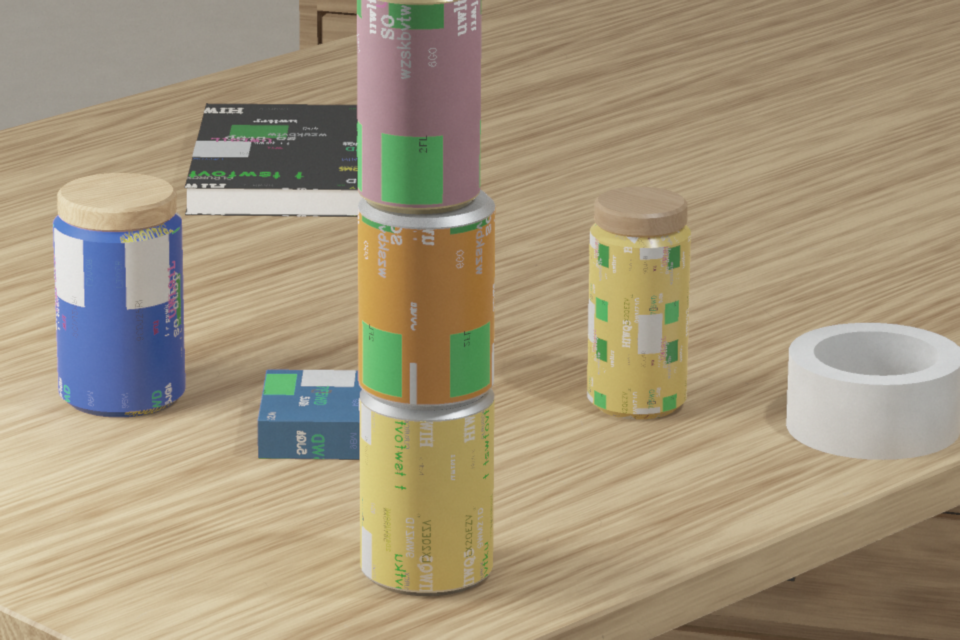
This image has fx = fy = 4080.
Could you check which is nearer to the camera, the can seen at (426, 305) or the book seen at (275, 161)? The can.
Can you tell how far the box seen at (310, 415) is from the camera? 8.0ft.
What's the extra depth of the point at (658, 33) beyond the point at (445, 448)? 3.5ft.
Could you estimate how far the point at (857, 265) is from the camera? 9.1ft.
